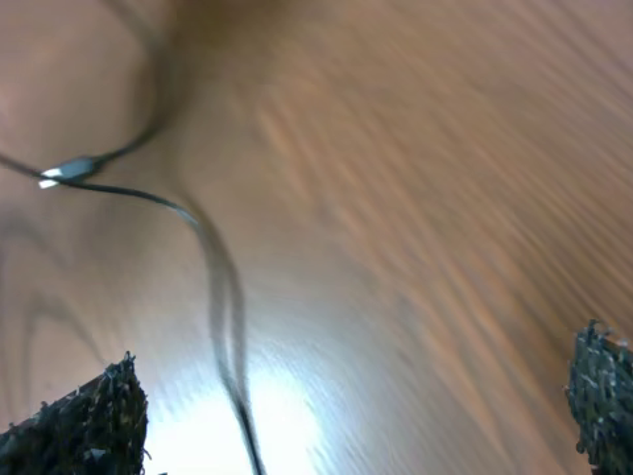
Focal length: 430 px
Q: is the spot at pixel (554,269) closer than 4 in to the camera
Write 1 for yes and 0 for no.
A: 0
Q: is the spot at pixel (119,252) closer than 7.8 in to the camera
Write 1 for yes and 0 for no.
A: 0
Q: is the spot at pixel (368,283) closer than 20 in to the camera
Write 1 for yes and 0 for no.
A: 1
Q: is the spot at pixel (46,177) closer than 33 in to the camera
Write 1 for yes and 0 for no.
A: 1
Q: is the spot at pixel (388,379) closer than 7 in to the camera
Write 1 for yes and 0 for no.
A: 0
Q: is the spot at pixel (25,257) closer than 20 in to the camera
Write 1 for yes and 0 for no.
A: 1
